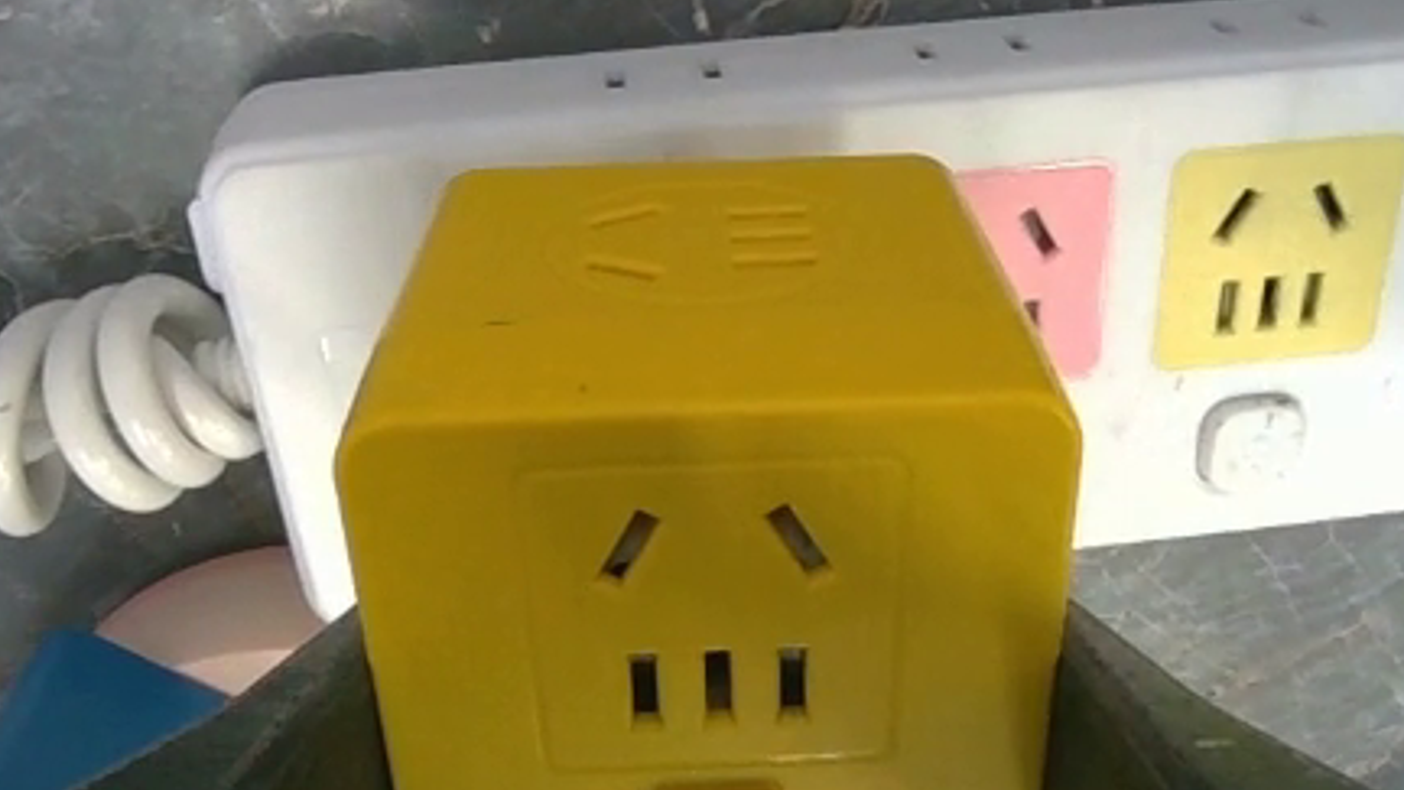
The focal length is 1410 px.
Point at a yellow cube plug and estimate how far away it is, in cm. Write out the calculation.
Pixel: (703, 463)
Opposite edges: (357, 566), (1074, 534)
Span in pixels = √((1074 − 357)² + (566 − 534)²) = 718 px
Real span ≈ 5.7 cm
Distance = focal length × real span ÷ span in pixels = 1410 × 5.7 ÷ 718 = 11.2 cm
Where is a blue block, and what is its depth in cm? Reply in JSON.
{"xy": [73, 739], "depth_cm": 19.3}
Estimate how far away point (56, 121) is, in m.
0.199
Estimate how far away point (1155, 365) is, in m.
0.205
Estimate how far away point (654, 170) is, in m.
0.148
